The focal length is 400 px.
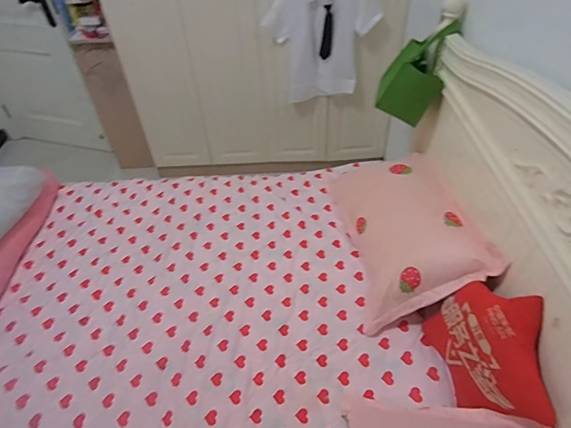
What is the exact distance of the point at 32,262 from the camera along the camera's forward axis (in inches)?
56.13

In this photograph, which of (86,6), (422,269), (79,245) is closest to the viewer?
(422,269)

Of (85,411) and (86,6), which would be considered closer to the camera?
(85,411)

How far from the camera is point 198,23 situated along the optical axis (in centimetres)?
201.0

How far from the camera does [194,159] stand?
2544 millimetres

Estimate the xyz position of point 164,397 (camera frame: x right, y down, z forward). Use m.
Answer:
(-0.332, 0.504, 1.090)

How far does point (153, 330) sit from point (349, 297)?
63.6 cm

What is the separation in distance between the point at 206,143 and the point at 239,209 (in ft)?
3.206

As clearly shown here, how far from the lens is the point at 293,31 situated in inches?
78.53

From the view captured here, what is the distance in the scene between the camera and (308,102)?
2280 mm

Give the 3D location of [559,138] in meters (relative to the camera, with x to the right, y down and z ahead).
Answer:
(0.549, -0.151, 0.795)

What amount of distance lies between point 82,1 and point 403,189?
200.5 centimetres

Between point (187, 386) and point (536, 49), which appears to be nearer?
point (187, 386)

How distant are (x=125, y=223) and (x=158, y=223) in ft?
0.420

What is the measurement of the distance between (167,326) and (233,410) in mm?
342

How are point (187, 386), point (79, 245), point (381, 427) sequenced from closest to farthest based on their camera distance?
point (381, 427), point (187, 386), point (79, 245)

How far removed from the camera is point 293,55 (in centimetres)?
209.1

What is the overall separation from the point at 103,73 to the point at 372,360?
2.147m

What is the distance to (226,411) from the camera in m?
1.068

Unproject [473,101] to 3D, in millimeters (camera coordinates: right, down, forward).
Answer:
(562, -335, 1184)

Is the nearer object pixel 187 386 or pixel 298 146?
pixel 187 386

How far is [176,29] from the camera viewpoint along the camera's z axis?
202.5cm

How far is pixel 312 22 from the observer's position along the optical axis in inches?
76.99
